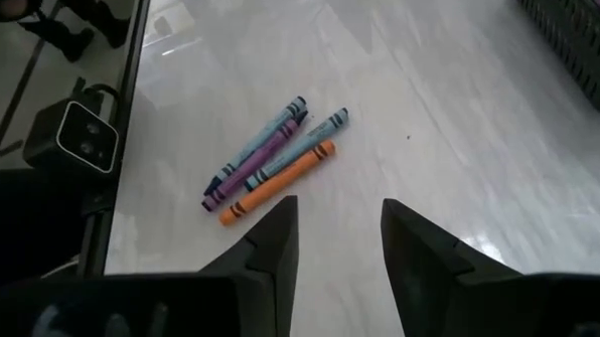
Suppose a hand presses on the camera-view left side of the purple crayon at (x=263, y=154) and shoves it sideways; will the purple crayon at (x=263, y=154) go toward the gripper or away from the gripper?
toward the gripper
If the right half of the photo were blacked out, could you still see the part of the black basket at (x=585, y=36)?
no
